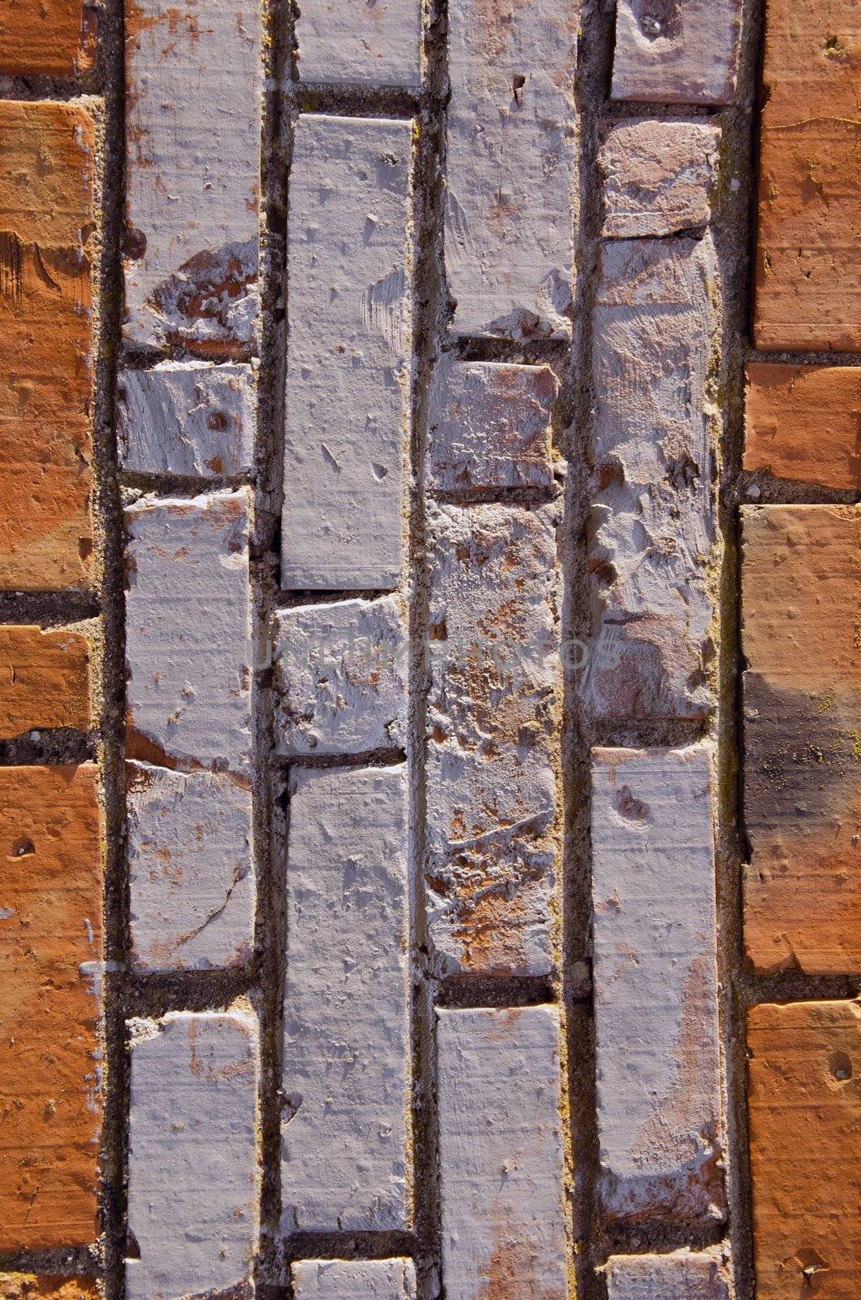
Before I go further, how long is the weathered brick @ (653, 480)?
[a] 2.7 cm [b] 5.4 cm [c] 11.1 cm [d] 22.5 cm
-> d
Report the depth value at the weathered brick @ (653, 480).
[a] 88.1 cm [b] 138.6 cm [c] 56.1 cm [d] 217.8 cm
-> c
